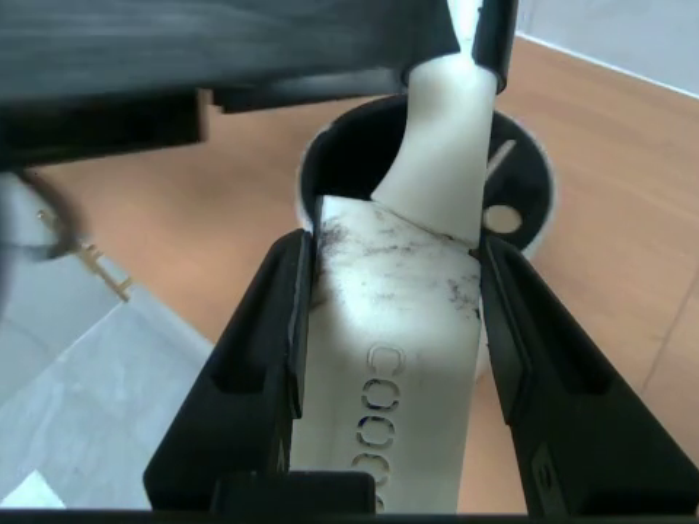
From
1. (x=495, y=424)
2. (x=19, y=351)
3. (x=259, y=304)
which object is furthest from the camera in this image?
(x=19, y=351)

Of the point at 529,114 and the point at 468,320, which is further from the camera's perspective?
the point at 529,114

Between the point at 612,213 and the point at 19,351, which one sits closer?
the point at 612,213

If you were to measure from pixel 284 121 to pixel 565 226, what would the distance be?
37.5 cm

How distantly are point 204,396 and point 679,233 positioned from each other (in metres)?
0.55

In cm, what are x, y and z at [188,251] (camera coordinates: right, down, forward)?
(-17.7, -1.2, 52.5)

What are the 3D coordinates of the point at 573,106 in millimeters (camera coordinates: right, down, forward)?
(290, -201, 606)

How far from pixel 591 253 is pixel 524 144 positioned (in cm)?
26.9

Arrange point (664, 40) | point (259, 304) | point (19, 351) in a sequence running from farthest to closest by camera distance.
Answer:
point (19, 351) → point (664, 40) → point (259, 304)

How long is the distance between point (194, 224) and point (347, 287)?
0.47 m

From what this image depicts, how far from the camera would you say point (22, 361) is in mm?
1233

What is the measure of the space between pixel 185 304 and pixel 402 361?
411mm

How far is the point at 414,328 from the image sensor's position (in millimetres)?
115

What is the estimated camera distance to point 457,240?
118 millimetres

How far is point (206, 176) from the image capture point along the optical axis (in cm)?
58.9

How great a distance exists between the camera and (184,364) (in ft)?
4.49

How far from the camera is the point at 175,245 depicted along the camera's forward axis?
53.1cm

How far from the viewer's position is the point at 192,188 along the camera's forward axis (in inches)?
22.81

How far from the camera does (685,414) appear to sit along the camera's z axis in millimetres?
383

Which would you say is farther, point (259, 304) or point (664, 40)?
point (664, 40)

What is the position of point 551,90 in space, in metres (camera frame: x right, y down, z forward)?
(0.271, -0.230, 0.629)

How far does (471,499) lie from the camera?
362 millimetres

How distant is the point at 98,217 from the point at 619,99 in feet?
2.20
